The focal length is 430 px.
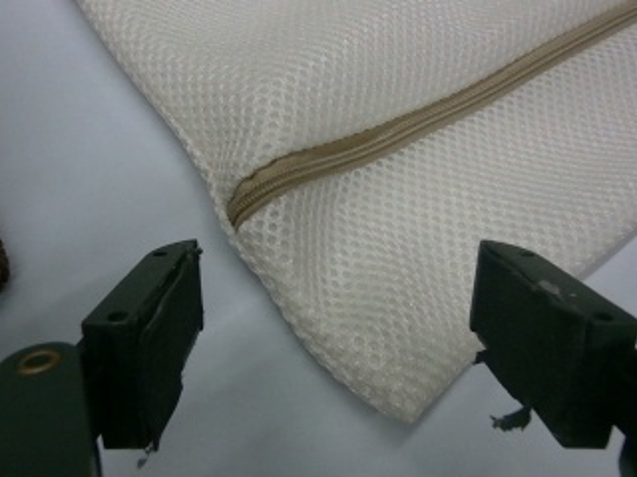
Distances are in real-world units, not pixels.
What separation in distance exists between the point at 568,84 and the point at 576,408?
0.164 metres

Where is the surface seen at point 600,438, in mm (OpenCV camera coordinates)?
(45, 32, 70)

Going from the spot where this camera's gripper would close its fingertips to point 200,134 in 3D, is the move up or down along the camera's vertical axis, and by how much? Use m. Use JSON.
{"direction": "up", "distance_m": 0.044}

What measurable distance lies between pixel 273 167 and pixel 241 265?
3.3 cm

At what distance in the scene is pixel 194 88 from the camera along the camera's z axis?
0.152 metres

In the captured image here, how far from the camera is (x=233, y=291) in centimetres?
13.0

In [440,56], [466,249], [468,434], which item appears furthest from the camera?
[440,56]

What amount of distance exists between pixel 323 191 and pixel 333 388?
0.205ft

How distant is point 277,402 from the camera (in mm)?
117

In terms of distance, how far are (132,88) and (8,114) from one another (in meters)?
0.043

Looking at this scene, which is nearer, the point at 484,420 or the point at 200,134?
the point at 484,420

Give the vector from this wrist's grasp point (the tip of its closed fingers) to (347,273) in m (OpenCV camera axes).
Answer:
(0.003, 0.003, 0.022)

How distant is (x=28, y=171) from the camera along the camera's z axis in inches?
5.51

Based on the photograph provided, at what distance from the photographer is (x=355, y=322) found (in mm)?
128

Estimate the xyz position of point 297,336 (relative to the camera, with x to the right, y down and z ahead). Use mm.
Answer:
(-6, 29, 126)

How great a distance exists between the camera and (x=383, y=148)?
159mm

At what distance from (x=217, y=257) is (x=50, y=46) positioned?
114 mm

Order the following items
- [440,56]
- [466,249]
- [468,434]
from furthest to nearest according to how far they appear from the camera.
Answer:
[440,56] > [466,249] > [468,434]

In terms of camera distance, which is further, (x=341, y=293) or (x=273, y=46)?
(x=273, y=46)

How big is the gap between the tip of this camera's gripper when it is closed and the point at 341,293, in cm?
2.0

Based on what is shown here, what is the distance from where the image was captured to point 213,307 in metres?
0.127

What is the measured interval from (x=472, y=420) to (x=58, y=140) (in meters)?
0.160

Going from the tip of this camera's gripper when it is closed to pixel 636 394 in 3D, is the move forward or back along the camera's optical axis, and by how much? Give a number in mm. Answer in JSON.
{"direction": "back", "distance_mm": 50}

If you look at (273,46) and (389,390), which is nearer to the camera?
(389,390)

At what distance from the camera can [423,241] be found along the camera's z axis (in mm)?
145

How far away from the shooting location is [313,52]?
16.0 cm

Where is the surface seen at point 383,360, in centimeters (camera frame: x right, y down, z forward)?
(1.8, 3.5, 12.3)
